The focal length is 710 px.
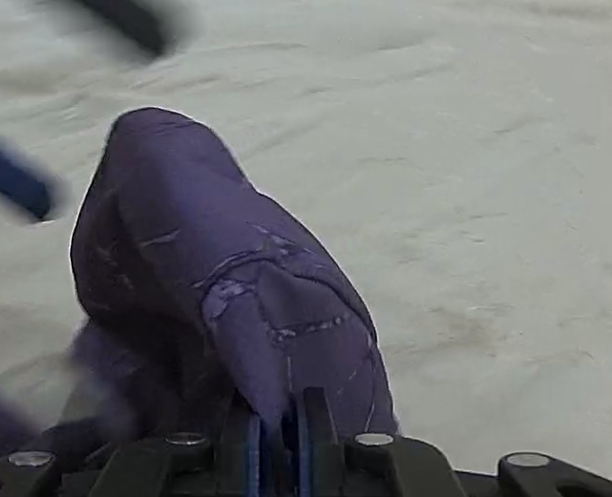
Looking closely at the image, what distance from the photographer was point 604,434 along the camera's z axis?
0.387 m

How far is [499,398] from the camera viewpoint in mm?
393

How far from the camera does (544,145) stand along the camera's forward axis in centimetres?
60.4

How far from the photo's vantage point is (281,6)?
2.255 feet

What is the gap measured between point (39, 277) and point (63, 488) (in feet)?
1.021

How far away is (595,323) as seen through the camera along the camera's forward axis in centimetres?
45.3

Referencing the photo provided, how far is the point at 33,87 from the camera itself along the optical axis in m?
0.514

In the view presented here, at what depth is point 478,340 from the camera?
1.389ft

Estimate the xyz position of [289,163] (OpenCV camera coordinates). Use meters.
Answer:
(-0.012, -0.061, 0.510)

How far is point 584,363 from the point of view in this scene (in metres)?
0.426

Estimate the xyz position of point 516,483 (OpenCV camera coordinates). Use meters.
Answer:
(0.027, 0.030, 0.085)

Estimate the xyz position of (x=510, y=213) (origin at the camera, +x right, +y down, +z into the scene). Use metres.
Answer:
(0.154, -0.027, 0.523)

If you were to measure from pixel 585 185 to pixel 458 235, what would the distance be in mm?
157

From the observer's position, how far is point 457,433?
370mm
